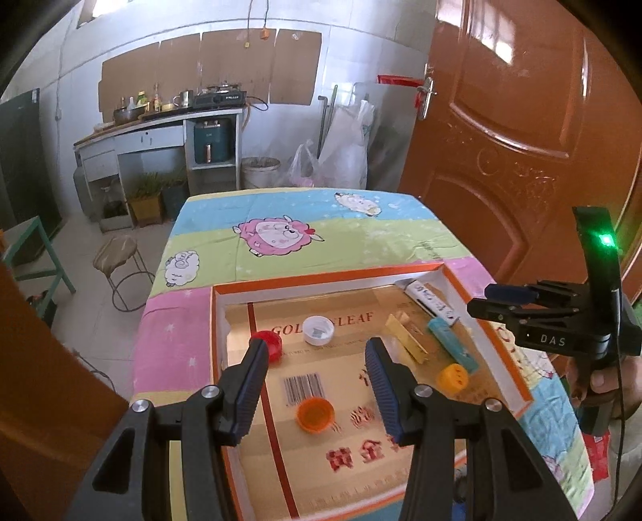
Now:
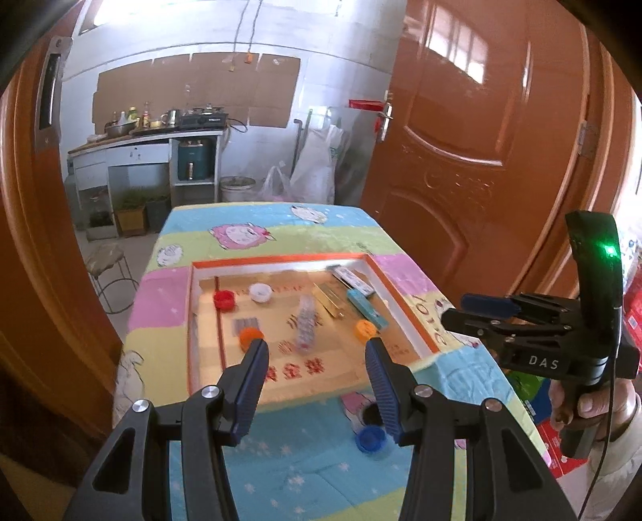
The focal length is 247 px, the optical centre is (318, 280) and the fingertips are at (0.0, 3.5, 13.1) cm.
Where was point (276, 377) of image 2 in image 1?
[351, 462]
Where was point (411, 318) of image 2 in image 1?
[500, 351]
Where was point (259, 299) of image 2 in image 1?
[317, 342]
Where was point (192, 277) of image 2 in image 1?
[214, 308]
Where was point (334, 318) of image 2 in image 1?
[418, 363]
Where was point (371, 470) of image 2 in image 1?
out of view
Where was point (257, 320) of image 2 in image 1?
[318, 377]
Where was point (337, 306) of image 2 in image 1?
[420, 345]
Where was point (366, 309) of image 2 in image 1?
[454, 346]
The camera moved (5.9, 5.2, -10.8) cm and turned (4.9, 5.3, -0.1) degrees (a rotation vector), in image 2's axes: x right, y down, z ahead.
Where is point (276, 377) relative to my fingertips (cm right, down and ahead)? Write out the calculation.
In image 1: (351, 462)
Lens distortion: too large to triangulate
Depth by eye ≈ 25.4 cm
Right of the camera ≈ -4.7 cm
Down from the camera ≈ 10.8 cm
Offset = (right, down, depth) - fingertips = (-4.7, 10.8, 25.4) - (0.0, 3.5, 13.1) = (-4.7, 7.3, 12.3) cm
Between the fingers? no
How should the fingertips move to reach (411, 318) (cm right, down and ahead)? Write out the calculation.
In image 1: (500, 351)
Lens distortion: too large to triangulate
Depth by eye ≈ 33.4 cm
Right of the camera ≈ 13.4 cm
Down from the camera ≈ 5.5 cm
Offset = (right, down, depth) - fingertips = (13.4, 5.5, 33.4) - (0.0, 3.5, 13.1) = (13.4, 2.0, 20.3) cm
Between the fingers? no
